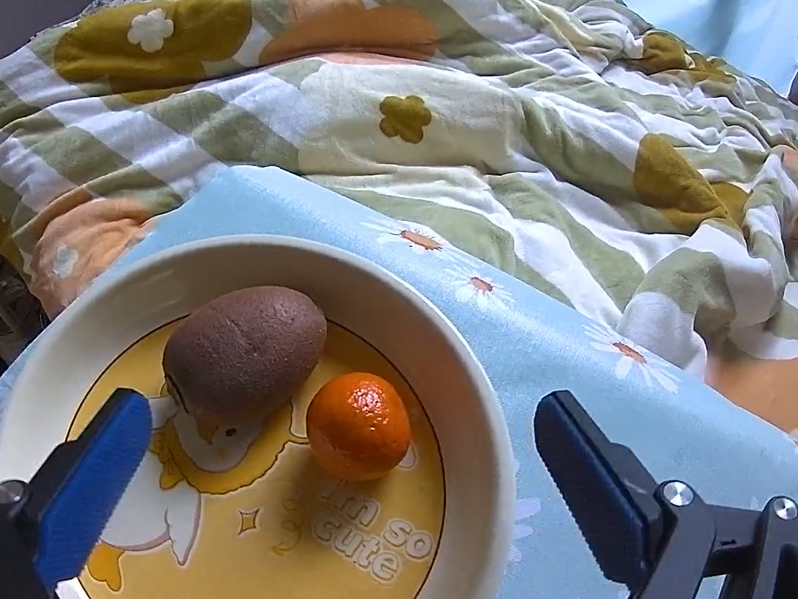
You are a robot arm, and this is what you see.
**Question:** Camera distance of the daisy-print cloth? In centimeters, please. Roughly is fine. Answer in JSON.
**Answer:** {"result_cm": 18}

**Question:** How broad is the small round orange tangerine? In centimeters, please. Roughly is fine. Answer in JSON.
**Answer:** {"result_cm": 3}

